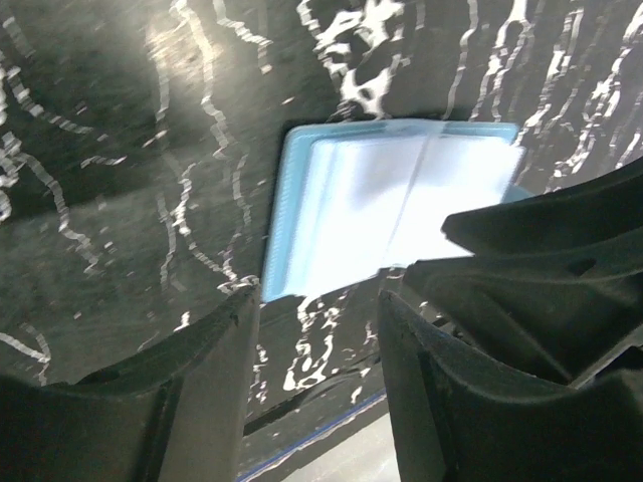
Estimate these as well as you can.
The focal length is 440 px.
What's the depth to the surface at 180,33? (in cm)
Roughly 14.5 cm
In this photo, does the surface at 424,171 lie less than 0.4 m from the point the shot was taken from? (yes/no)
Yes
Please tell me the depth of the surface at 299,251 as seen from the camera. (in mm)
Roughly 233 mm
